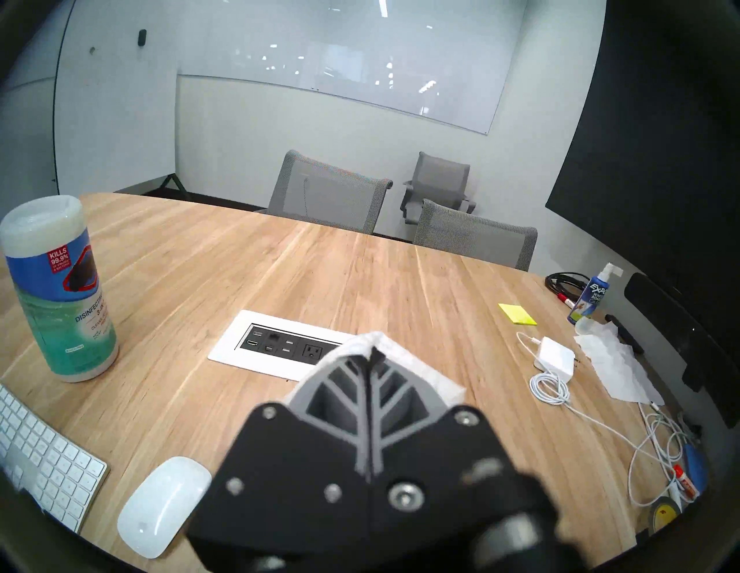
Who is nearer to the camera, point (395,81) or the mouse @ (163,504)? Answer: the mouse @ (163,504)
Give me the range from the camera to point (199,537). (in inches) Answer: 1.5in
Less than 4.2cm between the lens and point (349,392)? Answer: no
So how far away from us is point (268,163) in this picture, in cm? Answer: 248.8cm
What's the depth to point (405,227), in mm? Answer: 2627mm
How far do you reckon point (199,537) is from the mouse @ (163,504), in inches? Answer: 10.9in
